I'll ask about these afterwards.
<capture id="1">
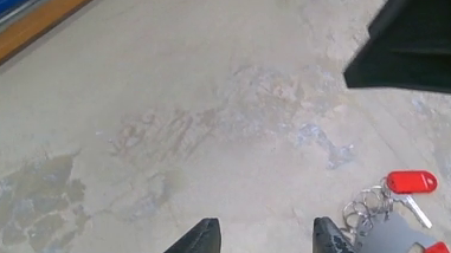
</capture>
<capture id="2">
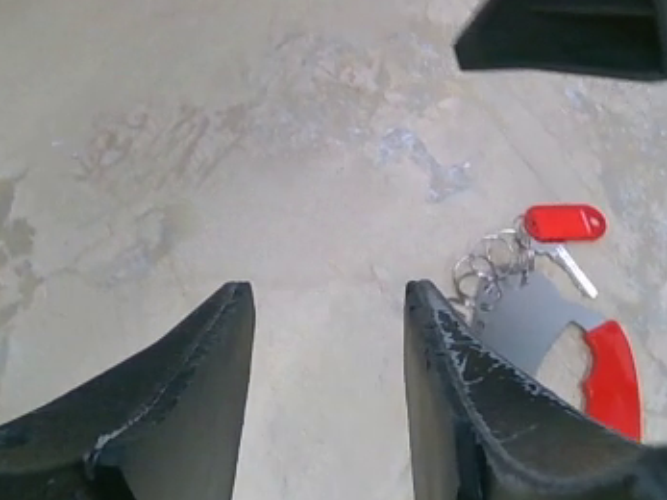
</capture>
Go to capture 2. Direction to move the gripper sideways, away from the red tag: left.
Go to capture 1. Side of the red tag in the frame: right.
